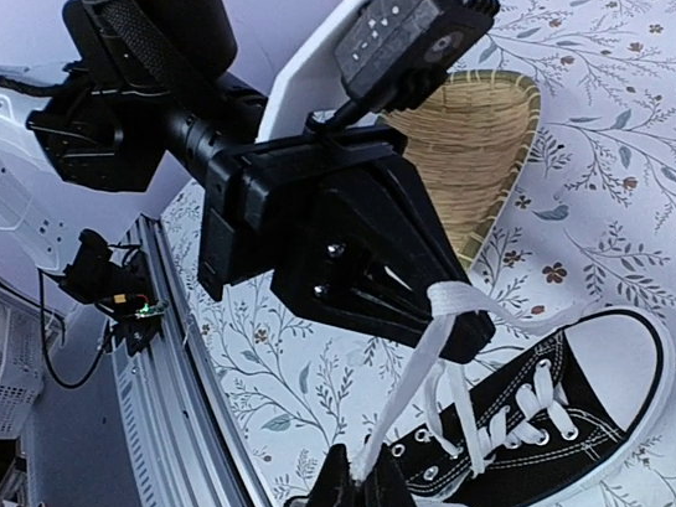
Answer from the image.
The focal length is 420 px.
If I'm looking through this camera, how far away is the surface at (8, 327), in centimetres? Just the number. 65.8
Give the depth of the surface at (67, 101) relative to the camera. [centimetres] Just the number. 20.7
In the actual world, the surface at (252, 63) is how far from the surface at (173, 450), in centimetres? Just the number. 63.3
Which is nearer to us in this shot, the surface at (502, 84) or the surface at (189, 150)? surface at (189, 150)
